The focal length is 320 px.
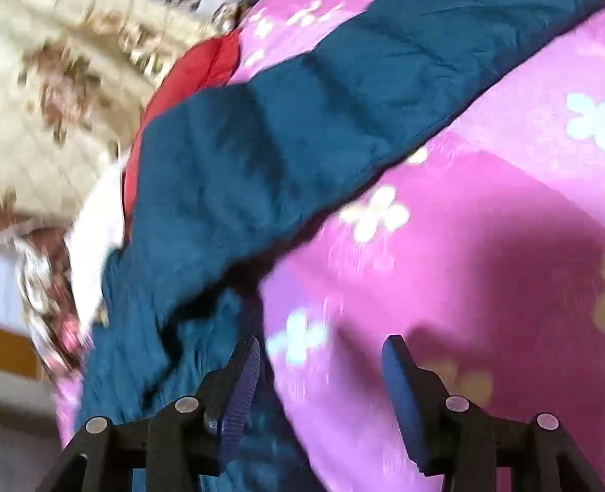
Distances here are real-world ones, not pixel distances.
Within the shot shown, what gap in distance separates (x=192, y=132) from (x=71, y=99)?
0.708 metres

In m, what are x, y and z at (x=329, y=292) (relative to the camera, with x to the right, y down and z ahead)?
(0.017, 0.029, 0.191)

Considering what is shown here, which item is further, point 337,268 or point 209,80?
point 209,80

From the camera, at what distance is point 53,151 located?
27.49 inches

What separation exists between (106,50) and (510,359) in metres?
1.003

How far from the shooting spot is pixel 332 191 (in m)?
0.196

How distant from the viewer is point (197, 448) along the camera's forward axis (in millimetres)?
63

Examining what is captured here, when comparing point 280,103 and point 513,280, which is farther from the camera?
point 280,103

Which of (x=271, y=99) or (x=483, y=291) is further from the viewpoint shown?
(x=271, y=99)

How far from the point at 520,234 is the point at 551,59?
4.98 inches

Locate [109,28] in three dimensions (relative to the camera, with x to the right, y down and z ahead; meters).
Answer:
(-0.468, -0.530, 0.520)

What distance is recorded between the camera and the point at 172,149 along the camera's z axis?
0.800 ft

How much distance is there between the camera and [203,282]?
0.203 meters

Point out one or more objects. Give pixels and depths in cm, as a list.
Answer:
- bedspread (543,233): 11.4 cm

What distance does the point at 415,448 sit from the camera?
0.216ft

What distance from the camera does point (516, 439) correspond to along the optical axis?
2.22 inches

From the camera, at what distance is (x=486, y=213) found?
138 millimetres
